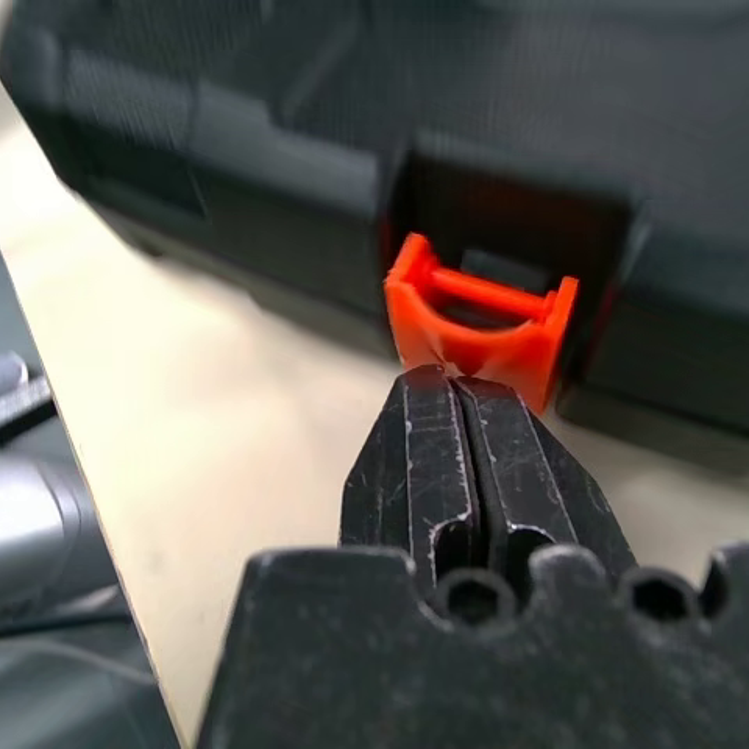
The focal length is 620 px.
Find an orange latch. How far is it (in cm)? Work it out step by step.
Position in the image: (514, 354)
Edge pixels: (386, 297), (560, 346)
Size in pixels = √((560 - 386)² + (346 - 297)²) = 181 px
True size ≈ 2.7 cm
Depth = focal length · true size / size in pixels = 620 · 2.7 / 181 = 9.2 cm
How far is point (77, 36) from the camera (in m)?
0.12
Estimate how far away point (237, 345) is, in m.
0.15
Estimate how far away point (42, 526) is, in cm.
34.2
